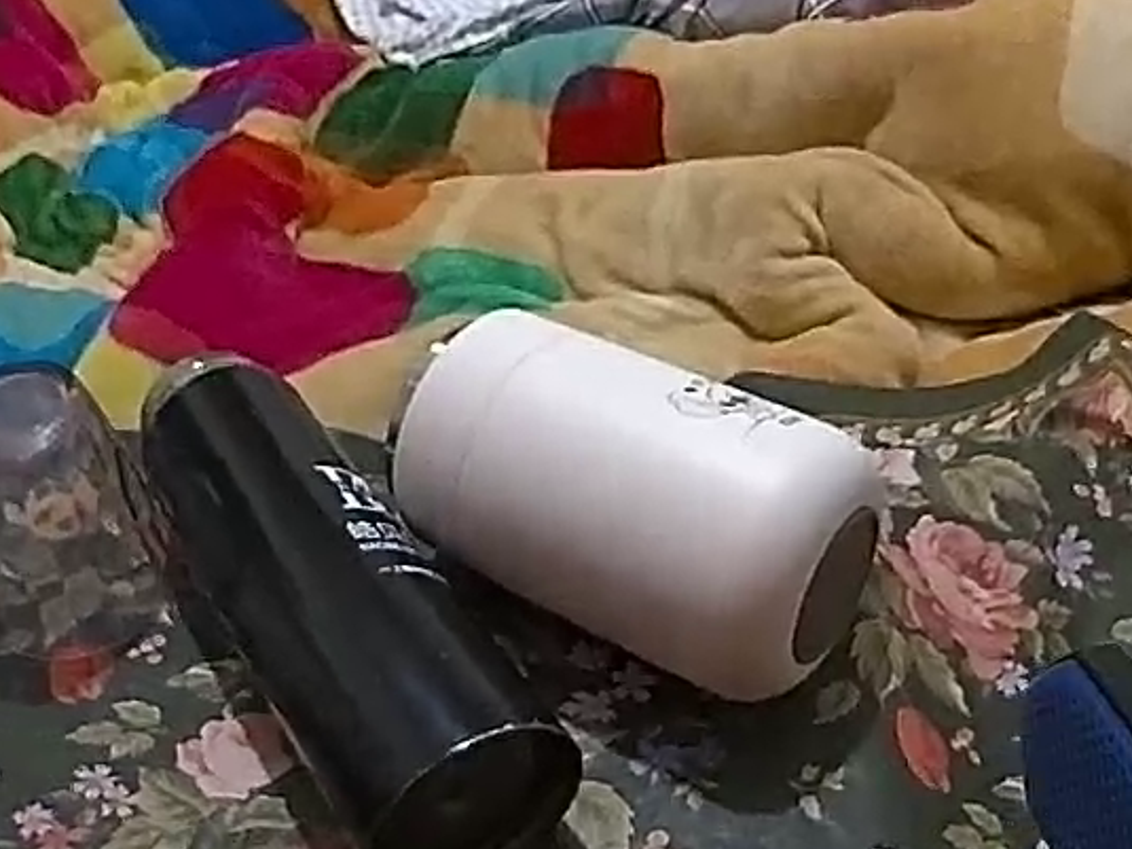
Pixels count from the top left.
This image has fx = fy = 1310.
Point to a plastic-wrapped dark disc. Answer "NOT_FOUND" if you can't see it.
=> NOT_FOUND
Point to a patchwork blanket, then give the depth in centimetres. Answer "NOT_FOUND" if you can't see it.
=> (504, 166), 88.9 cm
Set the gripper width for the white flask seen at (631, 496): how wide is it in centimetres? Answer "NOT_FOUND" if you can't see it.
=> Maybe 8.0 cm.
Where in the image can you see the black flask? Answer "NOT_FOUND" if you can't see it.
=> (356, 612)
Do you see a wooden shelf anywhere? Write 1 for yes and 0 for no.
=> 0
